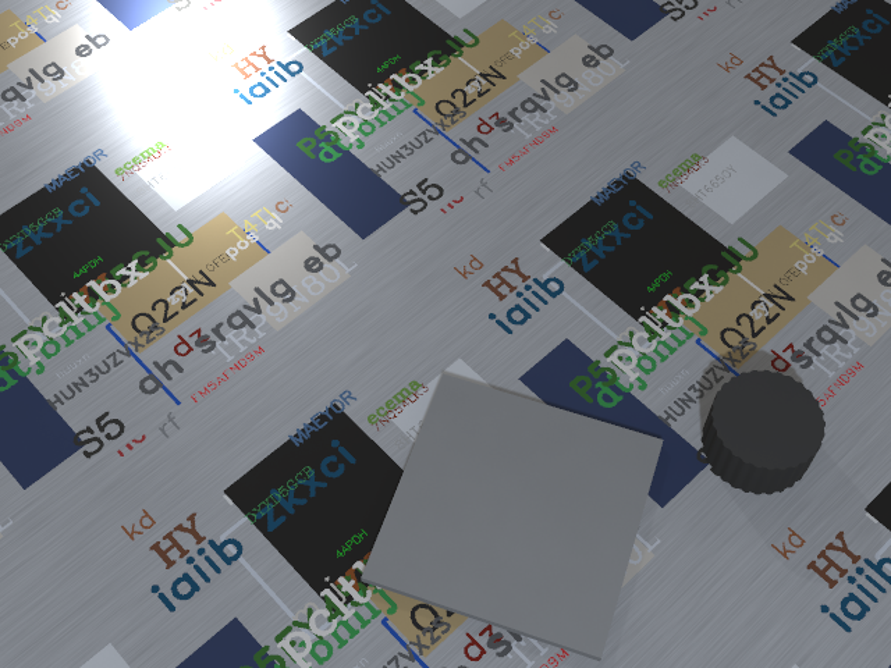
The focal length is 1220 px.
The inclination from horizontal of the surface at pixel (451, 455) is 0°.
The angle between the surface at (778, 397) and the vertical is 90°.
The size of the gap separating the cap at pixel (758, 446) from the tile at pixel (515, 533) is 15mm.
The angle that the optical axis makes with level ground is 58°.
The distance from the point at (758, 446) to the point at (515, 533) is 90mm.
